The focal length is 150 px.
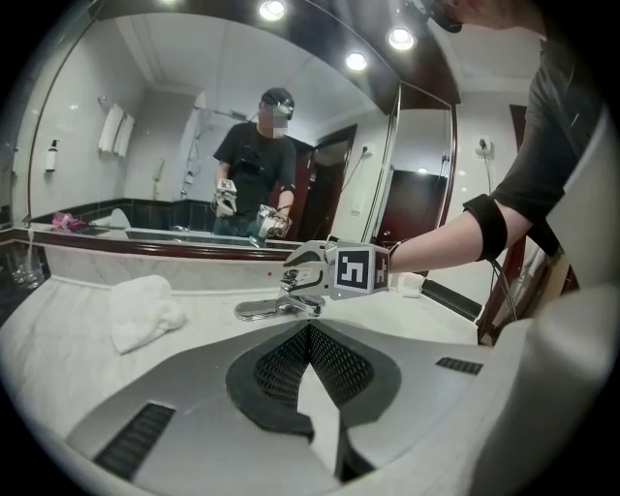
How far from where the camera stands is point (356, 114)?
1.094m

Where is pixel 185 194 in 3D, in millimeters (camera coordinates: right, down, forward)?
(-1629, -703, 1560)

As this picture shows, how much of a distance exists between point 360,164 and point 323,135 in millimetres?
867

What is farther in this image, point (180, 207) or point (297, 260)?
point (180, 207)

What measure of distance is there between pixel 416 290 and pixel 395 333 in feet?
1.331

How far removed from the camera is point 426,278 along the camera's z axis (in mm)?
651

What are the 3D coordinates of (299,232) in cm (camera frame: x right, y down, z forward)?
(-9.8, -19.7, 196.4)

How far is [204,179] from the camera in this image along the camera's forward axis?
1645 millimetres

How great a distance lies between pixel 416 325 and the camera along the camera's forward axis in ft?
1.302

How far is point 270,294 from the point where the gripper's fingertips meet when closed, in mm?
353

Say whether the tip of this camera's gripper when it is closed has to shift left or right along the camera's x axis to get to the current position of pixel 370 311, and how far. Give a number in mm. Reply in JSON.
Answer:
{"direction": "right", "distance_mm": 210}

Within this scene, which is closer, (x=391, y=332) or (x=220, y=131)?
(x=391, y=332)

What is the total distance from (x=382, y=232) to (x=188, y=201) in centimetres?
276.1

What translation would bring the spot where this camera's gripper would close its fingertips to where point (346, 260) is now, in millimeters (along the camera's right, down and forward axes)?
(49, -33, 98)

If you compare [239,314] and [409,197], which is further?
[409,197]

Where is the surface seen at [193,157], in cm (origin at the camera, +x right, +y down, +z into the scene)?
(-149.4, -117.4, 144.7)

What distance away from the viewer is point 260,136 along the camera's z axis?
801mm

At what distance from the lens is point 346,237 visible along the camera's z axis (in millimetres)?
1162

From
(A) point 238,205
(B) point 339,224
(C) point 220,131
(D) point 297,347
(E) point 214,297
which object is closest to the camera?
(D) point 297,347

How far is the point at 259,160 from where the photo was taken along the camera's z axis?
857 mm

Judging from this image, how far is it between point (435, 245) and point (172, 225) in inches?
85.75

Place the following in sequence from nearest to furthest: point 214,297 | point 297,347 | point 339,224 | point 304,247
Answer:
point 297,347 < point 304,247 < point 214,297 < point 339,224

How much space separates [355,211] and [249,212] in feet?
2.590

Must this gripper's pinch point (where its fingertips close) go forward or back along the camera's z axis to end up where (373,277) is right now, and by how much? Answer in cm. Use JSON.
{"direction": "forward", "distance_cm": 6.8}

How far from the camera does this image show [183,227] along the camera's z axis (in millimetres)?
1687

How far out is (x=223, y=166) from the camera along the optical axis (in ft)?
2.547

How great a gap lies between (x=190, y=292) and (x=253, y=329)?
0.207 meters
